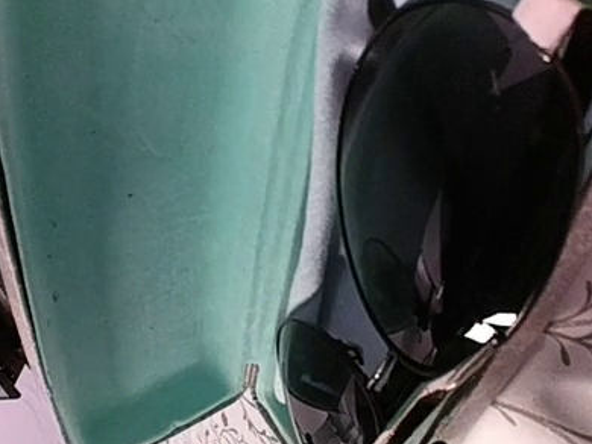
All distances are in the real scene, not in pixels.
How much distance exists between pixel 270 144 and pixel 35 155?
5.5 centimetres

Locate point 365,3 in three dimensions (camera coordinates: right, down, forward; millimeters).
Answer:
(13, -41, 90)

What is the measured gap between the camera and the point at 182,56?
0.321ft

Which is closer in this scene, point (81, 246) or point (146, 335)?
point (81, 246)

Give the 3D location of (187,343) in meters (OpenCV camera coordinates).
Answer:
(-0.032, 0.036, 0.149)

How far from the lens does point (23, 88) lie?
79mm

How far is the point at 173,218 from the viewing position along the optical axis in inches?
4.74

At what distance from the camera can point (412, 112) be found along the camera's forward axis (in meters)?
0.084

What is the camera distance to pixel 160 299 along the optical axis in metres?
0.132

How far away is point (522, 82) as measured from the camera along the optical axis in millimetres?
66

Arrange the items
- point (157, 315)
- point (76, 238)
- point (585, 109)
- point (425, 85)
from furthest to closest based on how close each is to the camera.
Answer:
1. point (157, 315)
2. point (76, 238)
3. point (425, 85)
4. point (585, 109)

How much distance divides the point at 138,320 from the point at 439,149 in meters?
0.090

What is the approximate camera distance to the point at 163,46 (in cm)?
9.4

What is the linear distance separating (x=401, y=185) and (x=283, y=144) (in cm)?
4.0

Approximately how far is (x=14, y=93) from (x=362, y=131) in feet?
0.208

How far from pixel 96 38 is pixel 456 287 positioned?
77 mm

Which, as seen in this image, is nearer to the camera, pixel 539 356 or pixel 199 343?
pixel 539 356

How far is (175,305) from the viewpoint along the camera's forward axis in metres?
0.137

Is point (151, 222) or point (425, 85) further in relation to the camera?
point (151, 222)

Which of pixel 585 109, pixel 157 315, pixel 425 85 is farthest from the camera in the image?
pixel 157 315

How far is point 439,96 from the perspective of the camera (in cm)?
7.8

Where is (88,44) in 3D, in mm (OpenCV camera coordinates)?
(-37, -31, 84)

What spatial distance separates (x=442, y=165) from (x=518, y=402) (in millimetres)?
55
